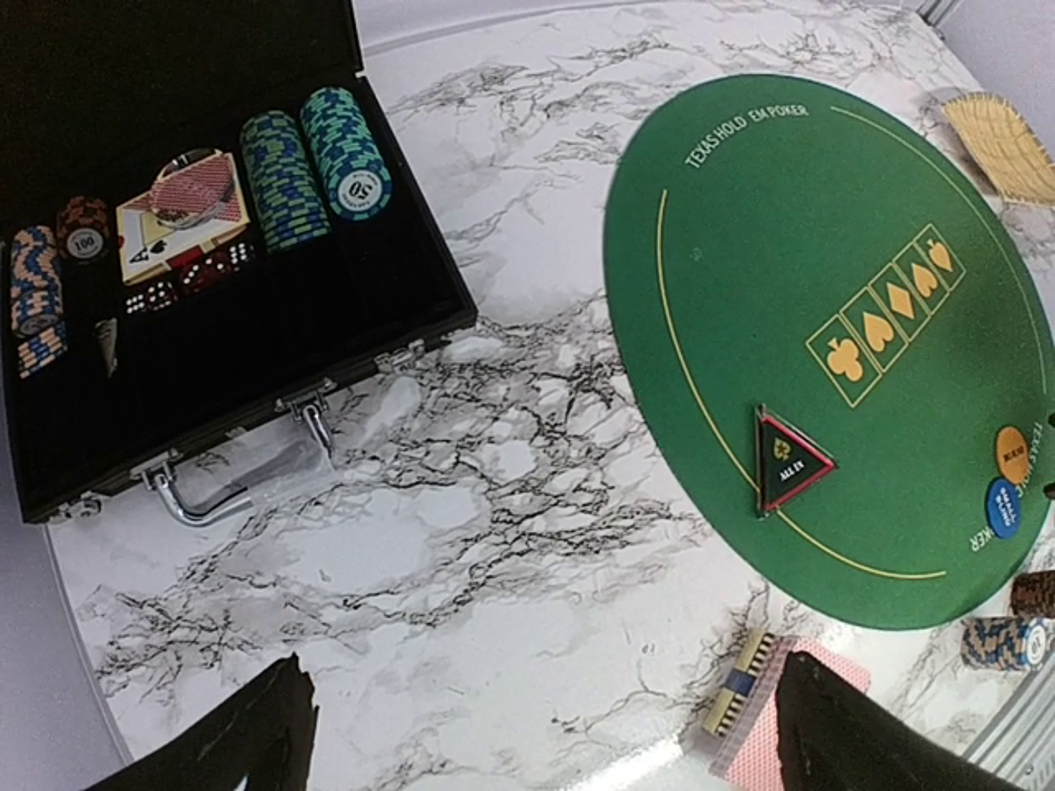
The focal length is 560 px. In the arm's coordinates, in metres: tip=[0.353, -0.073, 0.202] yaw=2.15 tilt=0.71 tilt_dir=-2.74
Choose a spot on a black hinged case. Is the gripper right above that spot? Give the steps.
Black hinged case: at (116, 86)
Going straight down, the gripper lands at: (491, 607)
Error right in the picture ~ -0.245 m
Error up in the picture ~ 0.285 m
Picture right, in the arm's axes = (cos(yaw), sin(yaw)) = (cos(2.15), sin(2.15)) = (-0.547, 0.837)
Picture up, in the arm's axes = (-sin(yaw), cos(yaw)) = (-0.837, -0.547)
Move = error right * picture right + error up * picture up = -0.245 * (-0.547, 0.837) + 0.285 * (-0.837, -0.547) = (-0.105, -0.361) m
New position = tip + move = (0.353, -0.073) + (-0.105, -0.361) = (0.248, -0.434) m
Length of the move = sqrt((-0.105)**2 + (-0.361)**2) = 0.376 m
Lined up (within 0.02 m)? 0.376 >= 0.02, so no
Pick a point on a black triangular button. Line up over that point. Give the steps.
Black triangular button: at (793, 462)
Going straight down, the gripper lands at: (491, 607)
Error right in the picture ~ 0.184 m
Error up in the picture ~ 0.075 m
Picture right, in the arm's axes = (cos(yaw), sin(yaw)) = (cos(2.15), sin(2.15)) = (-0.547, 0.837)
Picture up, in the arm's axes = (-sin(yaw), cos(yaw)) = (-0.837, -0.547)
Move = error right * picture right + error up * picture up = 0.184 * (-0.547, 0.837) + 0.075 * (-0.837, -0.547) = (-0.163, 0.113) m
New position = tip + move = (0.353, -0.073) + (-0.163, 0.113) = (0.190, 0.040) m
Length of the move = sqrt((-0.163)**2 + 0.113**2) = 0.198 m
Lined up to begin with (within 0.02 m)? 0.198 >= 0.02, so no
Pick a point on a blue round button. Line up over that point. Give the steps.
Blue round button: at (1001, 501)
Going straight down, the gripper lands at: (491, 607)
Error right in the picture ~ 0.400 m
Error up in the picture ~ 0.036 m
Picture right, in the arm's axes = (cos(yaw), sin(yaw)) = (cos(2.15), sin(2.15)) = (-0.547, 0.837)
Picture up, in the arm's axes = (-sin(yaw), cos(yaw)) = (-0.837, -0.547)
Move = error right * picture right + error up * picture up = 0.400 * (-0.547, 0.837) + 0.036 * (-0.837, -0.547) = (-0.249, 0.315) m
New position = tip + move = (0.353, -0.073) + (-0.249, 0.315) = (0.104, 0.242) m
Length of the move = sqrt((-0.249)**2 + 0.315**2) = 0.402 m
Lined up to begin with (within 0.02 m)? 0.402 >= 0.02, so no
